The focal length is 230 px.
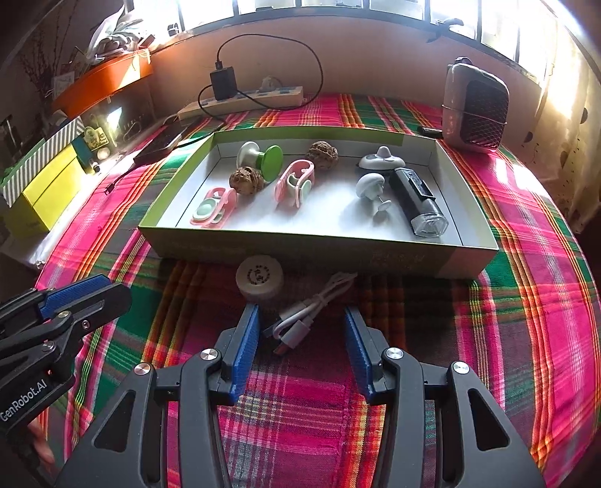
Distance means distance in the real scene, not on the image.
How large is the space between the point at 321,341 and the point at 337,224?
87mm

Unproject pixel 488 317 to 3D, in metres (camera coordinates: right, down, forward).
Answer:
(0.129, 0.044, 0.113)

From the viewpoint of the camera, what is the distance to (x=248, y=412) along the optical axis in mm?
96

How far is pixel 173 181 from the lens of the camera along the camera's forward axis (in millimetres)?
166

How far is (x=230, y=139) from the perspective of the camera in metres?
0.222

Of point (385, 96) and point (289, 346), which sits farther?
point (385, 96)

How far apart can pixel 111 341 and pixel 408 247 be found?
0.207m

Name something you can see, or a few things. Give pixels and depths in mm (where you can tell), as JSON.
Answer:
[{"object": "box", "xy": [301, 248], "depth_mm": 125}, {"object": "plaid tabletop", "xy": [526, 319]}, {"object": "round puck", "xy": [259, 280], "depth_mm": 123}]

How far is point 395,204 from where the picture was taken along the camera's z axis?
0.585 ft

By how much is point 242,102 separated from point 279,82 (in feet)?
0.424

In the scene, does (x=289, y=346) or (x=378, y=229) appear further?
(x=378, y=229)

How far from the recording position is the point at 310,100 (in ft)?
1.253

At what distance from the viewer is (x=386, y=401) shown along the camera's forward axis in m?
0.063

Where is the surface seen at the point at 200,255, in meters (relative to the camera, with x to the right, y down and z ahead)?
(-0.066, 0.002, 0.146)

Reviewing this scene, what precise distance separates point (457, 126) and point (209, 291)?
34.4 centimetres

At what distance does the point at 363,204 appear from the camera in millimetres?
180

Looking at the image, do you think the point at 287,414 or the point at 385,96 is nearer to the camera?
the point at 287,414

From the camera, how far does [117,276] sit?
153 mm
